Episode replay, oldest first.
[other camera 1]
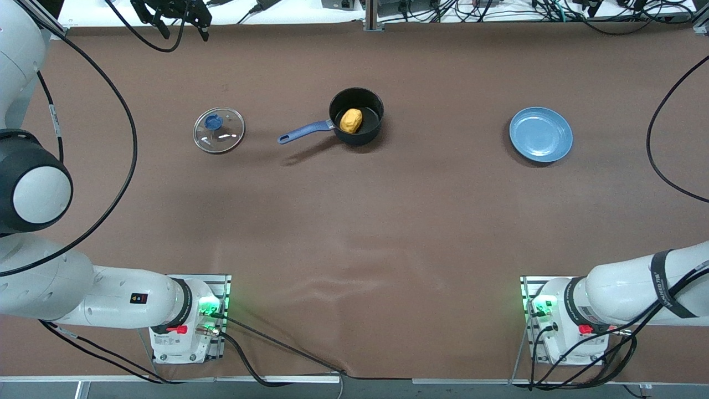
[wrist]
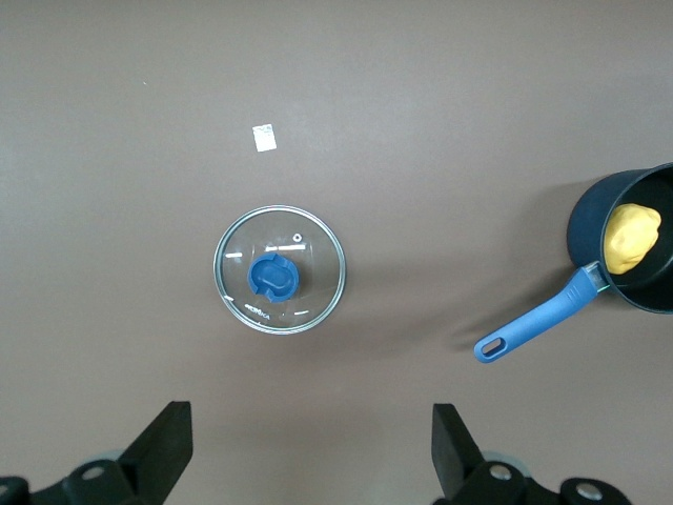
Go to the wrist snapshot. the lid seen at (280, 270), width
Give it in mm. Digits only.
172

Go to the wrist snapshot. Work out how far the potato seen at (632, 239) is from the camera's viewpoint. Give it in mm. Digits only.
482

